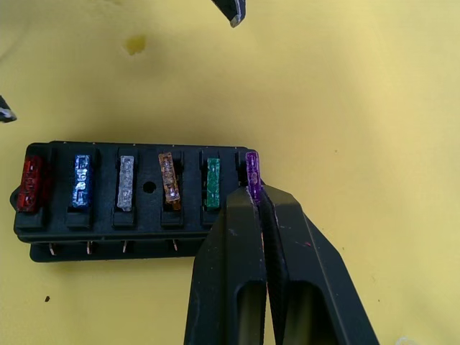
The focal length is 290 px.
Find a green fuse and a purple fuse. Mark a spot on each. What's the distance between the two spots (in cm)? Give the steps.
Green fuse: at (213, 203), depth: about 10.7 cm
Purple fuse: at (254, 185), depth: about 10.3 cm
Gap in the image plane: about 1.7 cm
Depth gap = 10.7 - 10.3 = 0.4 cm
Straight-line distance = sqrt(gap in the image plane^2 + depth gap^2) = sqrt(1.7^2 + 0.4^2) = 1.7 cm
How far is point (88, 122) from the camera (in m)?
0.133
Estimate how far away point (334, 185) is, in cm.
14.5
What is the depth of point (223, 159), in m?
0.116
